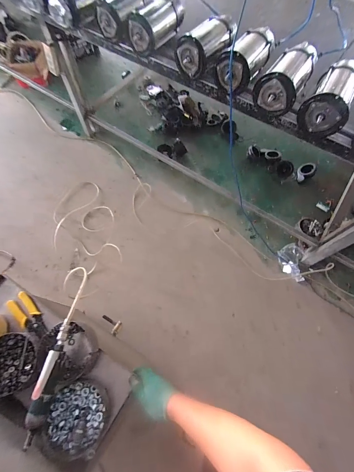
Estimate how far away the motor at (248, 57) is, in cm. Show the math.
Edges: (268, 28), (219, 89)
Real size across the line of sight ≈ 29.9 cm
Size in the image = √((268 - 219)² + (89 - 28)²) = 78 px
Focal length ≈ 230 px
Depth = focal length × real size / size in the image = 230 × 29.9 / 78 = 88.2 cm
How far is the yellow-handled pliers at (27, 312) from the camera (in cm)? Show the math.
Edges: (17, 294), (46, 333)
Real size across the line of sight ≈ 13.4 cm
Size in the image = √((46 - 17)² + (333 - 294)²) = 49 px
Depth = focal length × real size / size in the image = 230 × 13.4 / 49 = 62.9 cm
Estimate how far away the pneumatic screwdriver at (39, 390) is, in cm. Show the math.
Edges: (61, 324), (26, 450)
Real size across the line of sight ≈ 29.5 cm
Size in the image = √((61 - 26)² + (450 - 324)²) = 131 px
Depth = focal length × real size / size in the image = 230 × 29.5 / 131 = 51.8 cm
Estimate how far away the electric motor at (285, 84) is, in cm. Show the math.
Edges: (306, 41), (262, 114)
Real size across the line of sight ≈ 30.2 cm
Size in the image = √((306 - 262)² + (114 - 41)²) = 85 px
Depth = focal length × real size / size in the image = 230 × 30.2 / 85 = 81.7 cm
